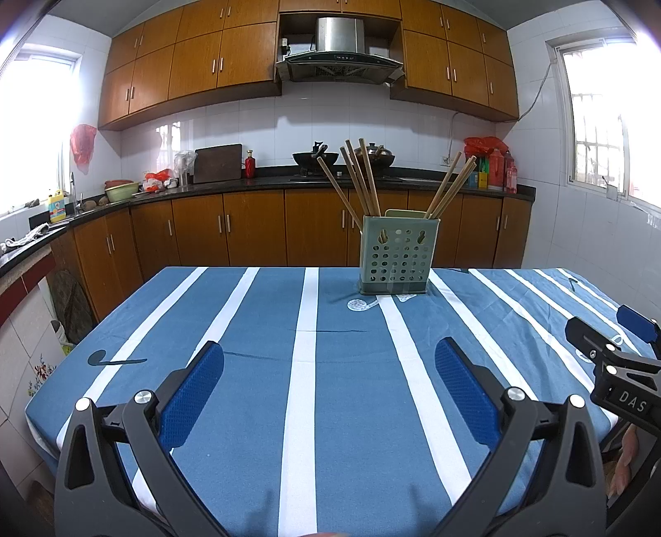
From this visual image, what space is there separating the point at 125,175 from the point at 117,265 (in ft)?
3.927

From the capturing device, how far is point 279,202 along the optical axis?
4.831 ft

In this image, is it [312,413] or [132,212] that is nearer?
[312,413]

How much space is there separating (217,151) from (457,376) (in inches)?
85.96

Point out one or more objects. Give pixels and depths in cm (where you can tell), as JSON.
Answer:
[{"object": "wok", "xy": [312, 156]}, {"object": "pale green perforated utensil holder", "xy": [398, 256], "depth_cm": 43.5}]

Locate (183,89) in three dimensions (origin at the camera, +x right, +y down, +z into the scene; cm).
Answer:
(-106.1, -129.4, 127.8)

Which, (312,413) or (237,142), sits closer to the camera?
(312,413)

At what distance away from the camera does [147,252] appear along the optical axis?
4.936 ft

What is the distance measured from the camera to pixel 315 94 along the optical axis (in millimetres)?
1717

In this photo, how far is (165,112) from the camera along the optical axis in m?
1.551

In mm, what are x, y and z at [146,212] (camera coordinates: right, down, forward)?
(-1260, -386, 1394)

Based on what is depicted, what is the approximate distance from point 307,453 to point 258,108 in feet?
7.207

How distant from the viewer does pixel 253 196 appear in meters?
1.442

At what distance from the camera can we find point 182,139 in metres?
1.742

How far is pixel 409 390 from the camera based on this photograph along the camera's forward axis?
0.252 meters

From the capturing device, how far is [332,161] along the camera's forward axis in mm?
1623

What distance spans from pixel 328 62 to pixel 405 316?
1.695m

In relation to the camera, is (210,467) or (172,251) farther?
(172,251)
